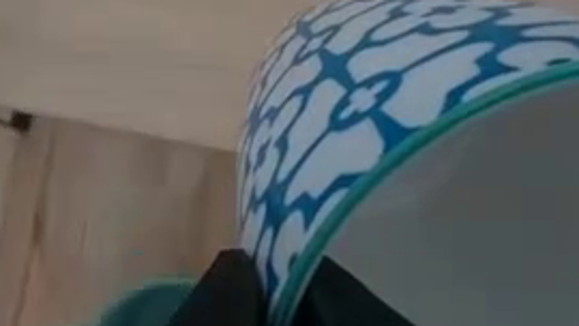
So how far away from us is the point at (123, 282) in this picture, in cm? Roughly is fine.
Roughly 39 centimetres.
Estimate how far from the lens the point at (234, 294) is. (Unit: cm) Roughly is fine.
I'd say 9 centimetres.
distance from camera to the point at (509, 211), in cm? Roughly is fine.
The depth is 15 centimetres.
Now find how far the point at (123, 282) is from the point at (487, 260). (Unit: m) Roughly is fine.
I'd say 0.28 metres.
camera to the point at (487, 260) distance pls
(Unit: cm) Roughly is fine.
Estimated at 15 centimetres.
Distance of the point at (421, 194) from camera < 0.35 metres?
yes
